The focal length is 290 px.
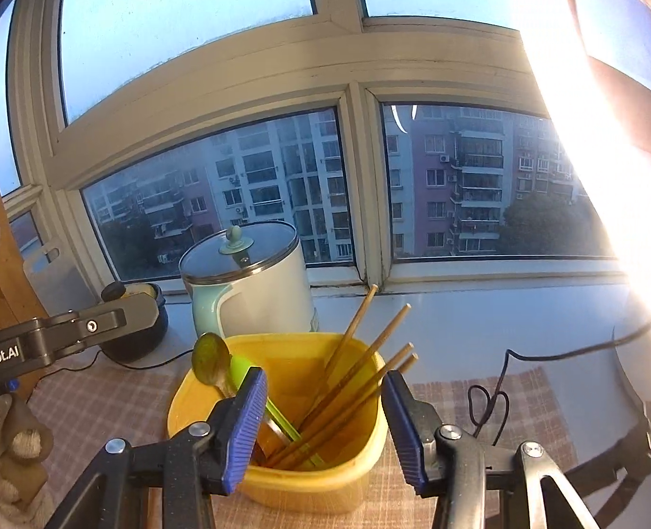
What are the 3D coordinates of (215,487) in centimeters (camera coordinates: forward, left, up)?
(5.4, 2.8, -5.5)

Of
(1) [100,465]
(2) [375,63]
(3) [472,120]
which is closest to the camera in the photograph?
(1) [100,465]

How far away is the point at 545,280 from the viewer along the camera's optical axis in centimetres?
45.1

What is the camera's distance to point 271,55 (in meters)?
0.328

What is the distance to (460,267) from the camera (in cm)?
49.5

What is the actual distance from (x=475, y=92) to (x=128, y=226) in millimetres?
724

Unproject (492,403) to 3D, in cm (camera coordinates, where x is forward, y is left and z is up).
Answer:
(26.6, -19.2, -15.1)

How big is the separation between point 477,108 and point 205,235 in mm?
552

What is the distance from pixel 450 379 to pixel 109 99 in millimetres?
714

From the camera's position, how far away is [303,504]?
168 millimetres

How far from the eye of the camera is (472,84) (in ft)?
1.033

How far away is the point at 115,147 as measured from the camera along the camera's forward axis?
41.0 cm

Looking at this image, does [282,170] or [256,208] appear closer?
[282,170]

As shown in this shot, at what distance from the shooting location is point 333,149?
452mm

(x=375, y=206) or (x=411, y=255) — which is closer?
(x=375, y=206)

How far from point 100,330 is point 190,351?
1.139 ft

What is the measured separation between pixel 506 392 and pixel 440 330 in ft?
0.464

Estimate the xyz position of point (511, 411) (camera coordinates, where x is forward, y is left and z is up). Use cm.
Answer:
(24.8, -21.1, -15.7)

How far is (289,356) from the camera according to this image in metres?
0.225

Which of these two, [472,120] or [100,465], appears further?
[472,120]

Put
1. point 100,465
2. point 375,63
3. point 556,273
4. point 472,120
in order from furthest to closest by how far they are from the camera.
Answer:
1. point 556,273
2. point 472,120
3. point 375,63
4. point 100,465

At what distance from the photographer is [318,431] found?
0.190m
